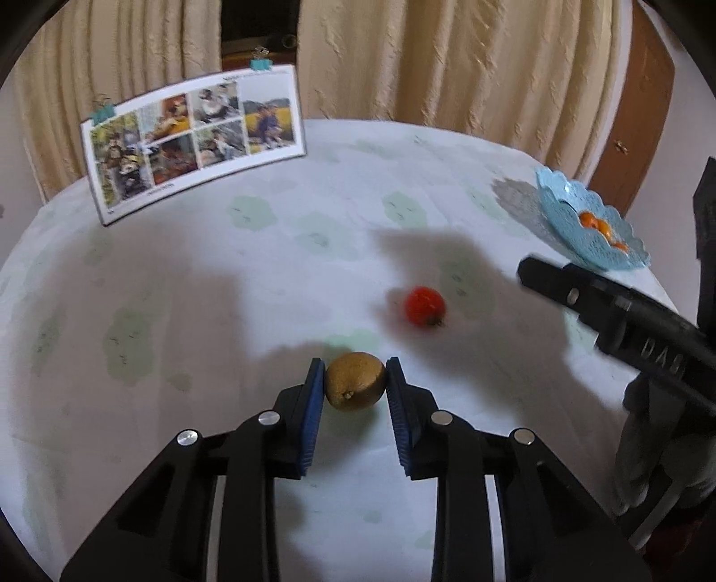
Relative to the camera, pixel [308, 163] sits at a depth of 33.2 cm.
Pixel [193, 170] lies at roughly 27.2 cm from the camera.
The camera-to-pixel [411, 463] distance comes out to 6.4 cm.
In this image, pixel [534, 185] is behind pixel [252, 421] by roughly 33.1 cm.
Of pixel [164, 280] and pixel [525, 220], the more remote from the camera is pixel [525, 220].
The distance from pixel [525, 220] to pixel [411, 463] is 34.6 cm.
